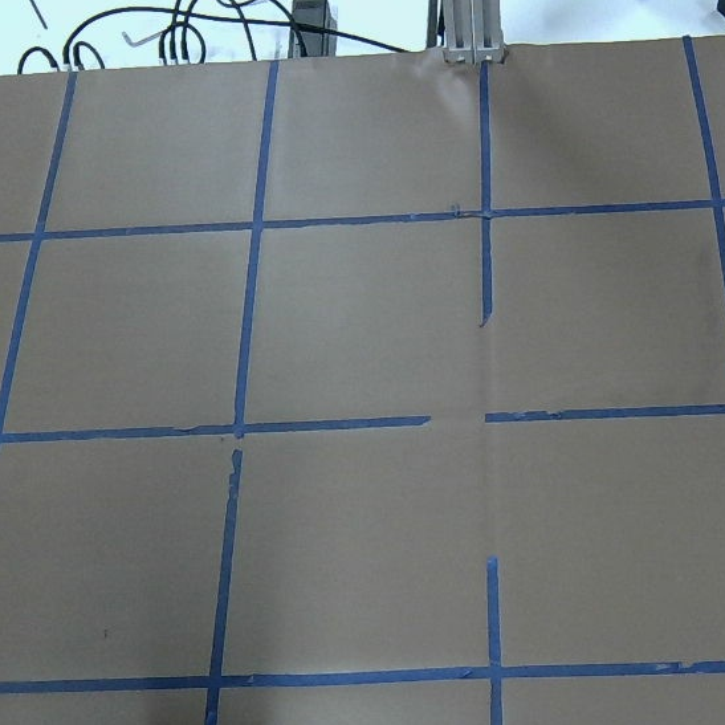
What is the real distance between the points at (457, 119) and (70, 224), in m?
0.440
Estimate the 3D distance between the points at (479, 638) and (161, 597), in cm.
28.9
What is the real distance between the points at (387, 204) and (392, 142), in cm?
8.9
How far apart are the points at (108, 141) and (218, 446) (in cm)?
41.6
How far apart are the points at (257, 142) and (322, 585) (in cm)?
52.1
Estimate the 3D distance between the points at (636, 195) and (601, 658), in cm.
48.8
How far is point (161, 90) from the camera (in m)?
1.086
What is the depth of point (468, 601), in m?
0.809
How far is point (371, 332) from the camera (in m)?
0.936
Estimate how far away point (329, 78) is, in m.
1.082
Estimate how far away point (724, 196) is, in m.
0.982
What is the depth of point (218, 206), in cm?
100.6
